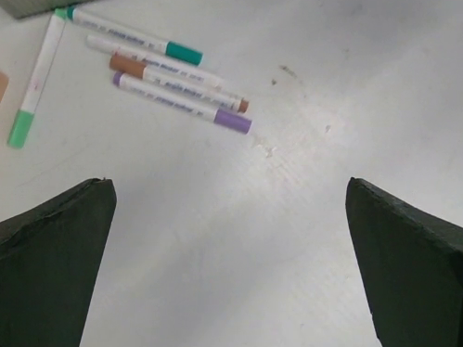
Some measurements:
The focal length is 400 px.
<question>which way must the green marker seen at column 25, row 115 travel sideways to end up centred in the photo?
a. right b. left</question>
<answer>a</answer>
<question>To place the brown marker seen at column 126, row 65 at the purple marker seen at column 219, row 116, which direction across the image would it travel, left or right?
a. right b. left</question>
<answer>a</answer>
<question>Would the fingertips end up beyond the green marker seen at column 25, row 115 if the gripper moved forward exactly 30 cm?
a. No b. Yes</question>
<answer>b</answer>
